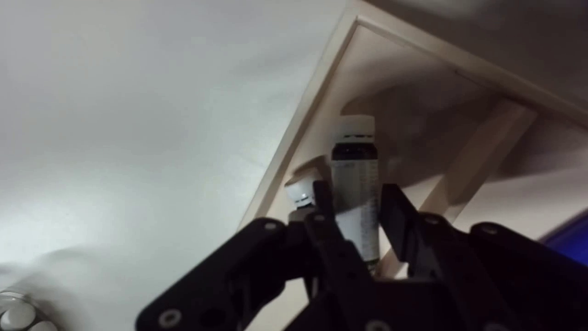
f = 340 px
I'm trying to tell which is farther from the camera, the spot at (143,306) or the small dark bottle at (353,172).
(a) the small dark bottle at (353,172)
(b) the spot at (143,306)
b
Quick one: depth of the spot at (280,16)?
(a) 0.177 m
(b) 0.801 m
(c) 0.377 m
(d) 1.702 m
a
From where the camera is, is the spot at (131,99) the more distant one compared to the spot at (381,207)?
(a) No
(b) Yes
b
How far do you reckon the spot at (143,306) is from the spot at (548,152)?
(a) 0.296 m
(b) 0.144 m
a
What's the z-distance of the spot at (548,152) from the camera?
(a) 0.359 m
(b) 0.168 m
b
How much deeper does the spot at (495,23) sit in the image than the spot at (321,282)?
(a) 0.060 m
(b) 0.121 m
a
